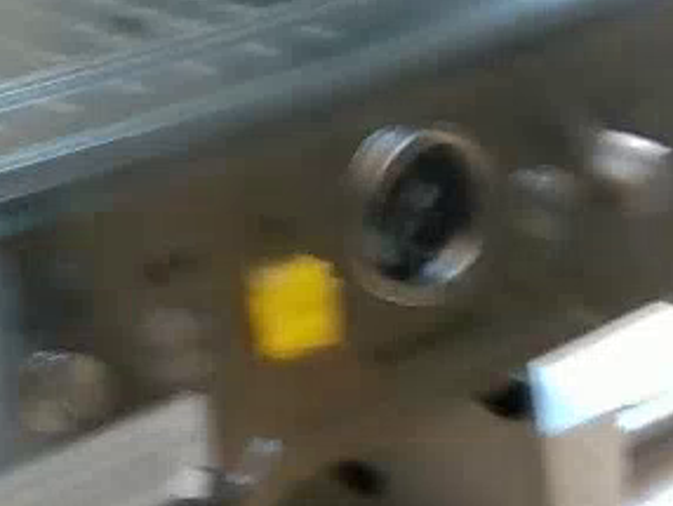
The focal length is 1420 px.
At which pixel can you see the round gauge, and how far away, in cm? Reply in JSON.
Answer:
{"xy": [420, 210], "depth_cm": 35.3}

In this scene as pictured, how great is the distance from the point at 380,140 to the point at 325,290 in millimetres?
37

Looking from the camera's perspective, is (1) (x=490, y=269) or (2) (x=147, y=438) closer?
(2) (x=147, y=438)

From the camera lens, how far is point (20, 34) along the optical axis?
1.210 feet

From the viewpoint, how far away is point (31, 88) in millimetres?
307

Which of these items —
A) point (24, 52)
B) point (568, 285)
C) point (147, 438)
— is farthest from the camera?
point (568, 285)

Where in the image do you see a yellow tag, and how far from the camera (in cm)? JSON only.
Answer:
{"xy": [295, 302], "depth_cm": 33.2}

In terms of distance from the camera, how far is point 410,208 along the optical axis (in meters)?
0.351

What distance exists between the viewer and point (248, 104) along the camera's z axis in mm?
313

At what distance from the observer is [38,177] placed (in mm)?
284

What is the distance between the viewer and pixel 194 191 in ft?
1.010

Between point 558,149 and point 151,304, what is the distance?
0.126 meters

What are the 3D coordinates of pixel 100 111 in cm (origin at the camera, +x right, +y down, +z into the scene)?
(-4.9, -2.9, 30.1)

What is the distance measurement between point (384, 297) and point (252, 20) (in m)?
0.074

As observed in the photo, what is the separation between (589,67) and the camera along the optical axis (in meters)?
0.376

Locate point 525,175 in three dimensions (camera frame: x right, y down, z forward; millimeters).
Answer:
(49, -20, 373)

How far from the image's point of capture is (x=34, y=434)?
29.7 centimetres

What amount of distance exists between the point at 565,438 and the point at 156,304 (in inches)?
14.92

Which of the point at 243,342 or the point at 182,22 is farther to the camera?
the point at 182,22
